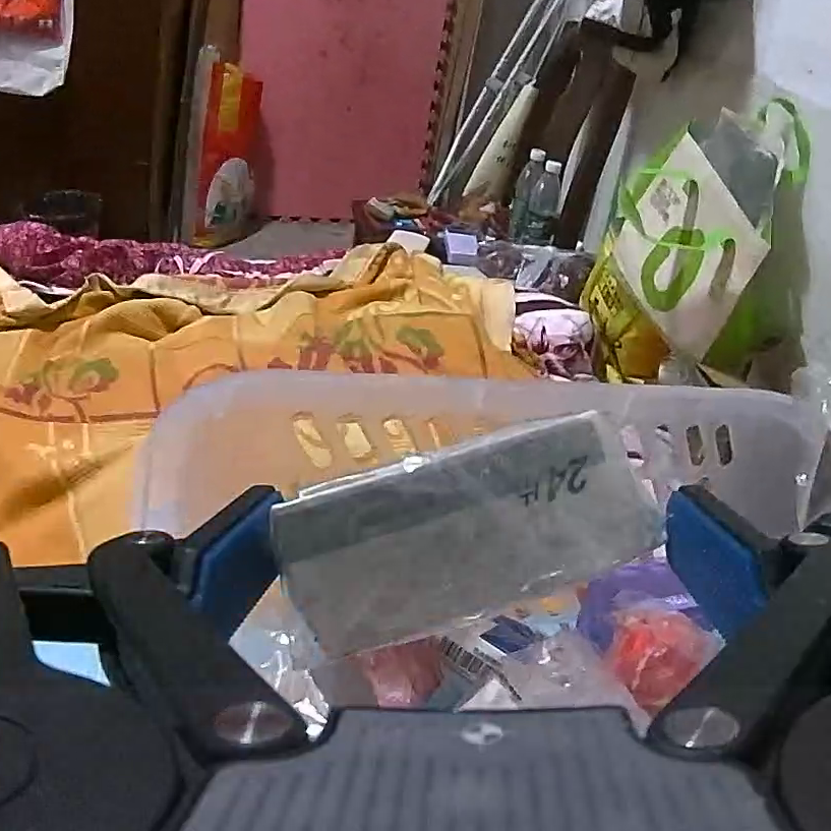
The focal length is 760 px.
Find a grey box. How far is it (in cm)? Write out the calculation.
Position in the image: (464, 546)
Edges: (442, 449), (493, 616)
Span in pixels = sqrt((493 - 442)^2 + (616 - 449)^2) = 175 px
Real span ≈ 3.3 cm
Distance from the camera = focal length * real span / span in pixels = 760 * 3.3 / 175 = 14.3 cm
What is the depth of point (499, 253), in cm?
142.2
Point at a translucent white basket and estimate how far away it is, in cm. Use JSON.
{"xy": [230, 428], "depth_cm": 24.0}
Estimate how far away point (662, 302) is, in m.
1.024
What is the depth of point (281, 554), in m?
0.128
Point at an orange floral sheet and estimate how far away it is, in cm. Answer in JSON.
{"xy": [68, 376], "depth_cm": 81.9}
